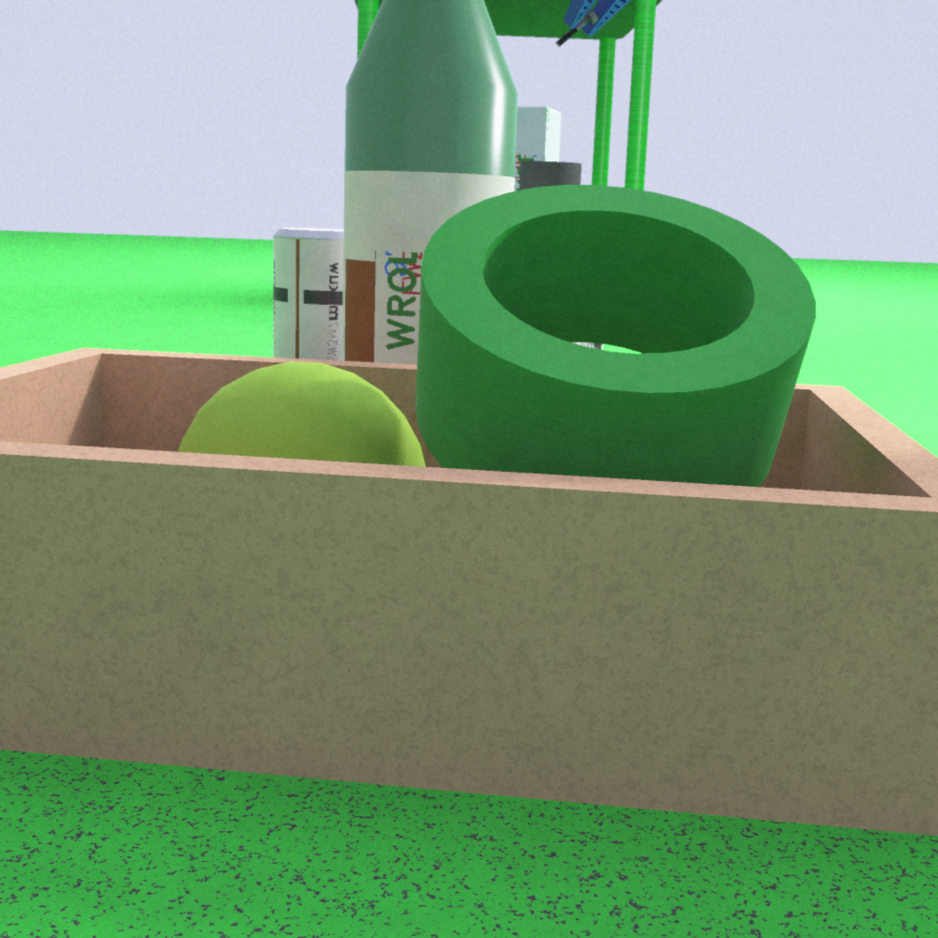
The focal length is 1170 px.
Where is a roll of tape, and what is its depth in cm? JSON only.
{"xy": [613, 296], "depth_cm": 37.4}
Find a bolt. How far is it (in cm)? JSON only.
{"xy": [581, 24], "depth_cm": 70.5}
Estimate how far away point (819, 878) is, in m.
0.25
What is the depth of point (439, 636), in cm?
27.0
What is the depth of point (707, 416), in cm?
29.4
